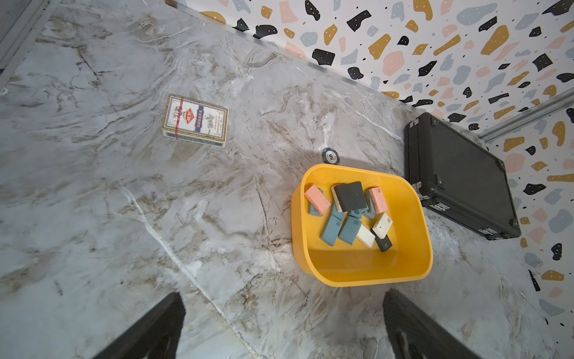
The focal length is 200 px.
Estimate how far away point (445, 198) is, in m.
0.414
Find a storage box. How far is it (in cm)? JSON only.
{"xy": [357, 264], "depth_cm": 35.0}
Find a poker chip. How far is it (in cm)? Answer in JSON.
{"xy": [330, 155], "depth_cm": 40.5}
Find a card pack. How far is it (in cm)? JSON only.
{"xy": [196, 121], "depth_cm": 30.5}
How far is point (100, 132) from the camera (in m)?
0.271
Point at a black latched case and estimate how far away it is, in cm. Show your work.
Pixel: (459, 177)
Opposite edges: (404, 145), (517, 219)
Apparent size = √((517 - 404)² + (219 - 145)²) = 135 px
Physical size ≈ 31.6 cm
Distance from the camera = focal length × physical size / apparent size = 200 × 31.6 / 135 = 46.8 cm
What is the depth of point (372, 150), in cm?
46.1
